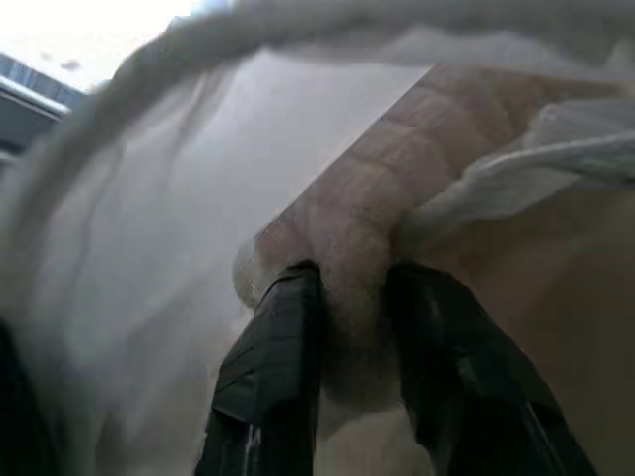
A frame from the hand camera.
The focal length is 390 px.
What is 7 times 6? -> 7 times 6 is 42.
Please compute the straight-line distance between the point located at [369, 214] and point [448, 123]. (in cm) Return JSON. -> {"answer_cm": 3.6}
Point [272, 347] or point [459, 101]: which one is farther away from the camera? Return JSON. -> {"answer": "point [459, 101]"}
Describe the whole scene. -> Two black gripper fingers reach in from the bottom and close around a soft, pale beige, fuzzy-looking item. Whitish, translucent-looking material surrounds it, with a blurry rim curving across the top and left. A bright area and some dark shapes show in the upper left corner.
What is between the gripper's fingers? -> Part of a soft, pale beige item is between the two black fingers.
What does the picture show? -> A blurry close-up shows a black two-fingered gripper holding a soft beige item amid thin, whitish material.
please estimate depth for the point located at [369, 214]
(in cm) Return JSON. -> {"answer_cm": 8.5}
